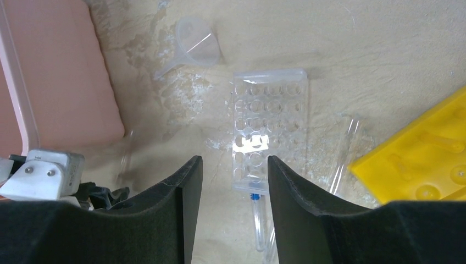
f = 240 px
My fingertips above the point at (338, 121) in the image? no
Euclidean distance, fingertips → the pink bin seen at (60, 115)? 25.3 cm
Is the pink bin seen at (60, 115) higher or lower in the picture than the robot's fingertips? higher
